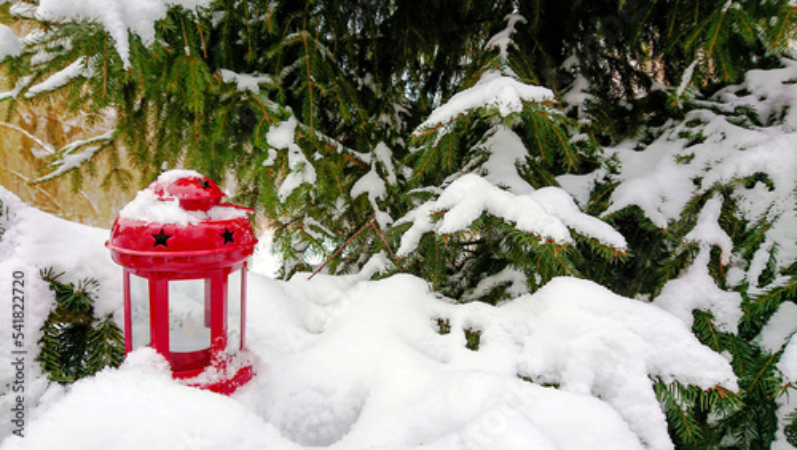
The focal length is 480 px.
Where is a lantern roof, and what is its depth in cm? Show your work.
Location: (180, 227)
Edge pixels: (112, 228), (251, 224)
Size in pixels = sqrt((251 - 112)**2 + (228 - 224)**2) = 139 px
Real size ~ 12.2 cm
Distance from the camera = focal length * real size / size in pixels = 480 * 12.2 / 139 = 42.1 cm
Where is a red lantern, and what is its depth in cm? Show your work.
Location: (187, 278)
Edge pixels: (166, 173), (211, 390)
Size in pixels = sqrt((211 - 166)**2 + (390 - 173)**2) = 222 px
Real size ~ 20.5 cm
Distance from the camera = focal length * real size / size in pixels = 480 * 20.5 / 222 = 44.3 cm
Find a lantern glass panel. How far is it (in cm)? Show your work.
Location: (235, 310)
Edge pixels: (233, 348), (236, 270)
Size in pixels = sqrt((236 - 233)**2 + (348 - 270)**2) = 78 px
Real size ~ 8.6 cm
Distance from the camera = focal length * real size / size in pixels = 480 * 8.6 / 78 = 52.9 cm
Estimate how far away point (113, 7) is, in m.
0.535
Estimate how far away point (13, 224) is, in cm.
46.8
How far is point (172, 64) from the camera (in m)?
0.670
